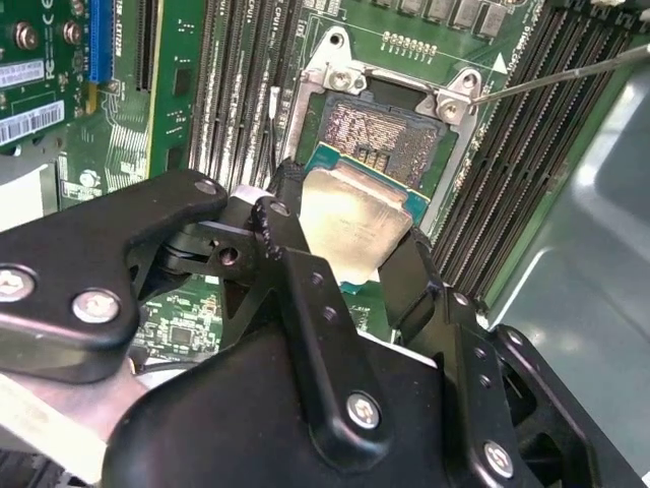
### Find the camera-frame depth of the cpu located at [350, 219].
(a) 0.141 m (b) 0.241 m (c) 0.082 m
(a) 0.141 m

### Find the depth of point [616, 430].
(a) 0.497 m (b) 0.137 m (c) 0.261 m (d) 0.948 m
(b) 0.137 m

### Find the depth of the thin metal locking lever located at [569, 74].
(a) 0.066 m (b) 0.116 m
(b) 0.116 m

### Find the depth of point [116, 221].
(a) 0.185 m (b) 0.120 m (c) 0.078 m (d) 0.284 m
(c) 0.078 m

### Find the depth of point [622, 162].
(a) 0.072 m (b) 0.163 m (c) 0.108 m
(b) 0.163 m

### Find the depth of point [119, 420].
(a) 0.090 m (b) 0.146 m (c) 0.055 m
(c) 0.055 m

